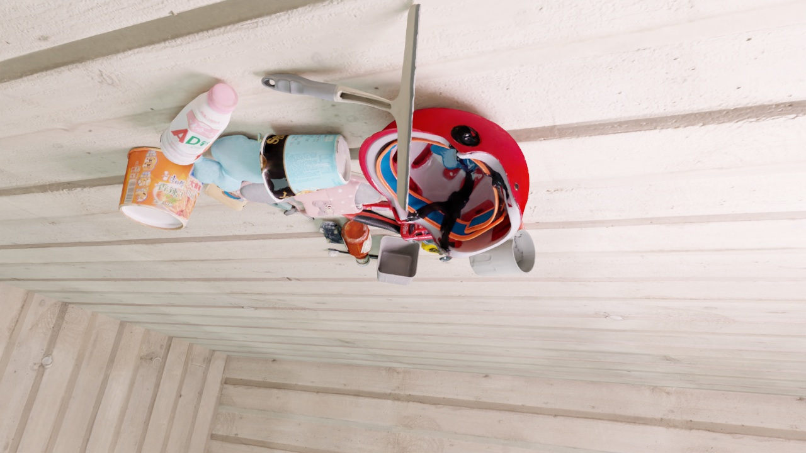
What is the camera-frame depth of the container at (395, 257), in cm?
133.4
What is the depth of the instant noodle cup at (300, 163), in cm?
91.6
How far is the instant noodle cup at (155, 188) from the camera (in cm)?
109.3
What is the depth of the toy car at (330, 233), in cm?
127.8
